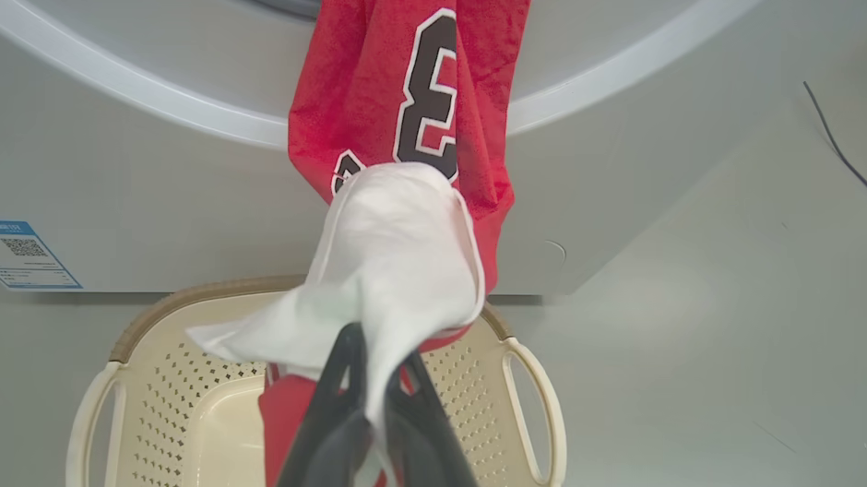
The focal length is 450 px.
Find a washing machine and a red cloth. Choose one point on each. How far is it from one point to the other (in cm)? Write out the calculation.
Washing machine: pixel (62, 68), depth ~ 19.0 cm
Red cloth: pixel (402, 93), depth ~ 19.0 cm
Gap in the image plane ~ 14.7 cm
Depth gap = 19.0 - 19.0 = 0.0 cm
Total distance = sqrt(gap in the image plane**2 + depth gap**2) = sqrt(14.7**2 + 0.0**2) = 14.7 cm
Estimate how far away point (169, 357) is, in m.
0.31
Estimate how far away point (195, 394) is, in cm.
33.8
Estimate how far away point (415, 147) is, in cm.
19.6
